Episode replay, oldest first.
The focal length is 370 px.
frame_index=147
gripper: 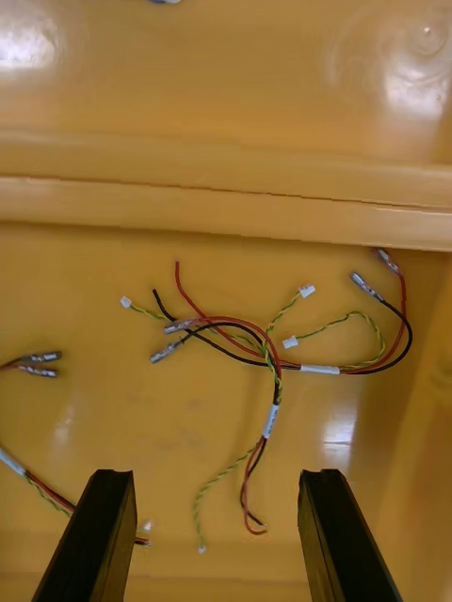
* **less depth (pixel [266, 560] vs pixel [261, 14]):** Pixel [261, 14].
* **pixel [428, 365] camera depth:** 21.7 centimeters.
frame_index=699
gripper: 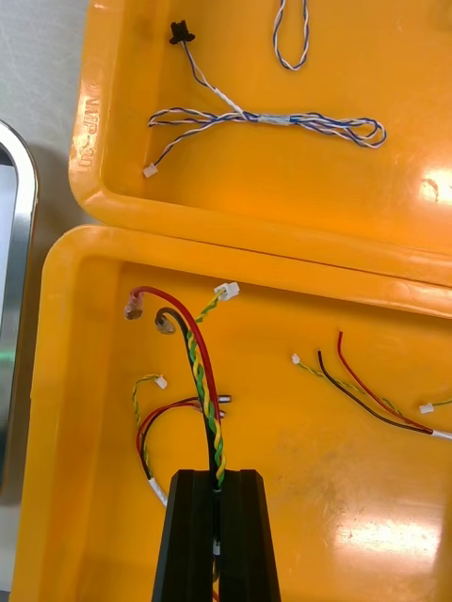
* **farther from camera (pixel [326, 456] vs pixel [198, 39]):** Pixel [326, 456].
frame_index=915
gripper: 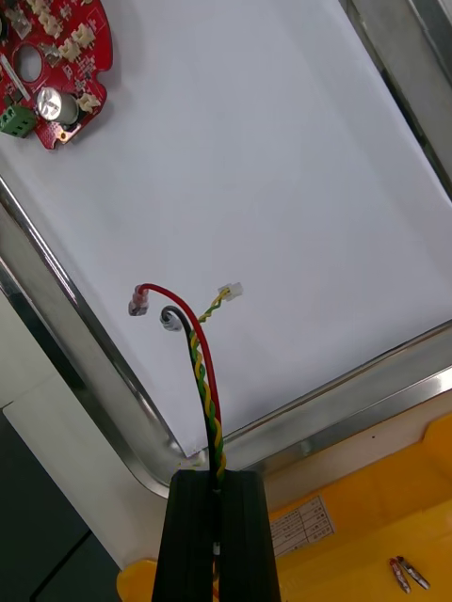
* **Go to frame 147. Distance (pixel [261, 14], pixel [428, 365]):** 20.4 centimeters.
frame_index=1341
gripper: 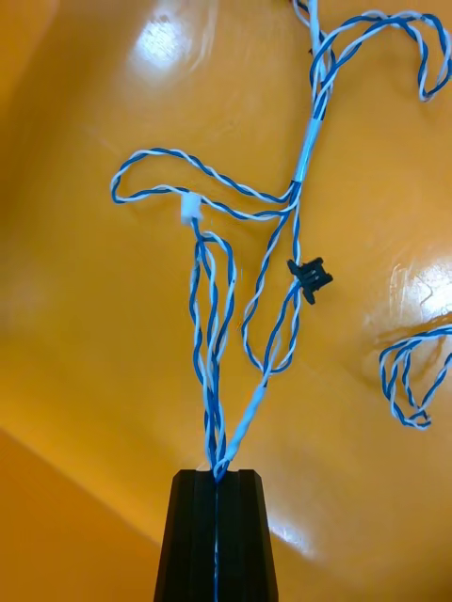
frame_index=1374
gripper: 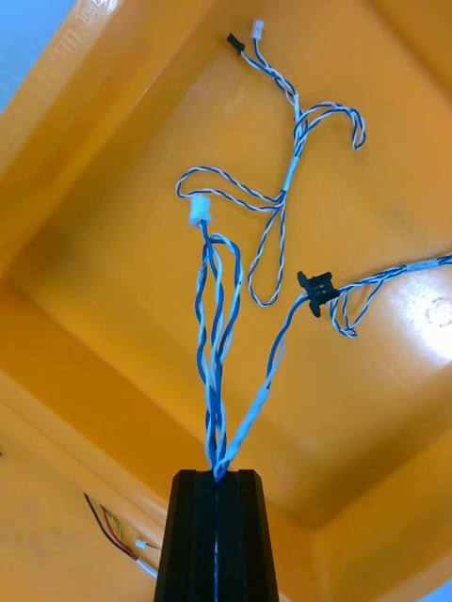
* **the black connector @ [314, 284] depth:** 23.5 centimeters.
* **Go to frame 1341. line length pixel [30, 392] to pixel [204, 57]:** 15.0 centimeters.
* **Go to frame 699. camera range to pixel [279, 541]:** 26.9 centimeters.
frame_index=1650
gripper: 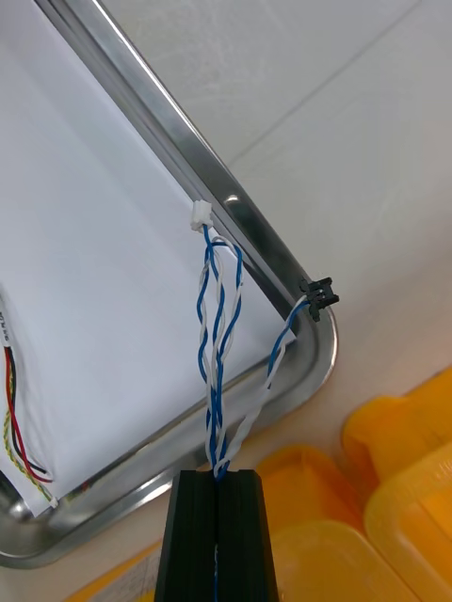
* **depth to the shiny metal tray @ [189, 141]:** 15.9 centimeters.
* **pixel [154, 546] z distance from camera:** 25.0 centimeters.
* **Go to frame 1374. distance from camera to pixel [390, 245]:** 22.6 centimeters.
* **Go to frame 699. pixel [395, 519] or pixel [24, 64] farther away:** Pixel [395, 519].
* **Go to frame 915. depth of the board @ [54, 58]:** 19.8 centimeters.
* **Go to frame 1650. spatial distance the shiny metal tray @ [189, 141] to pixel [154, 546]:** 25.5 centimeters.
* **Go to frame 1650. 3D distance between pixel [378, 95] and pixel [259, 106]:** 5.7 centimeters.
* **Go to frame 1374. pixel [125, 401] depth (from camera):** 24.9 centimeters.
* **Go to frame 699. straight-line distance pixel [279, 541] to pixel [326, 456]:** 7.5 centimeters.
